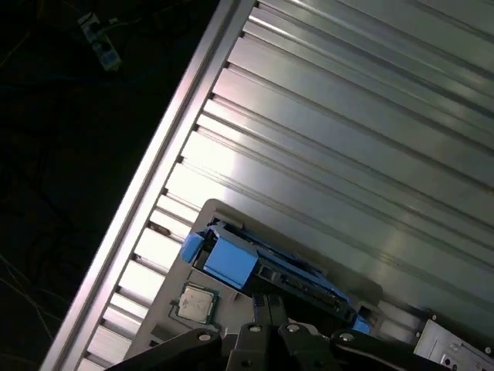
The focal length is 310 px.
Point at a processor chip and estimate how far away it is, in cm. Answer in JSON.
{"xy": [196, 304], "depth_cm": 31.5}
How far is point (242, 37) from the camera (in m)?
0.349
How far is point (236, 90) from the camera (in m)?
0.344
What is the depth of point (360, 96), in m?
0.343
